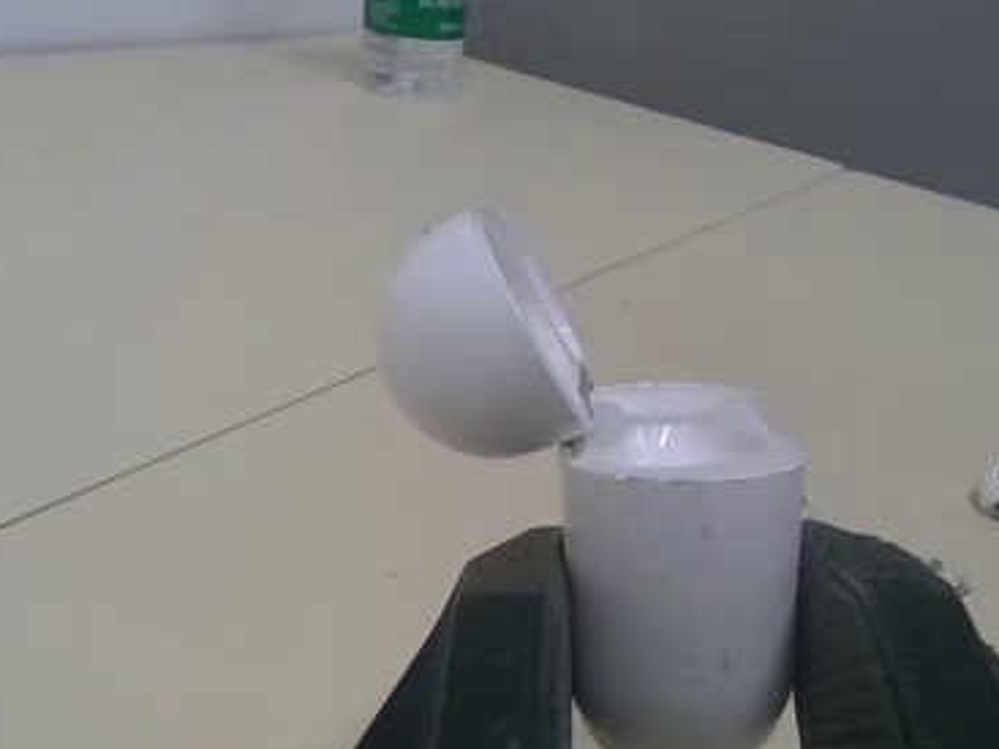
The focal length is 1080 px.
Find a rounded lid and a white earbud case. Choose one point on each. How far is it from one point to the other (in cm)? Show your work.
Rounded lid: pixel (472, 336), depth ~ 8.2 cm
White earbud case: pixel (673, 581), depth ~ 8.1 cm
Gap across the image ~ 2.4 cm
Depth gap = 8.2 - 8.1 = 0.1 cm
Straight-line distance = sqrt(gap across the image**2 + depth gap**2) = sqrt(2.4**2 + 0.1**2) = 2.4 cm
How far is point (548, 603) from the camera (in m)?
0.079
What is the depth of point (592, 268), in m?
0.445
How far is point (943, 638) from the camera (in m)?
0.072
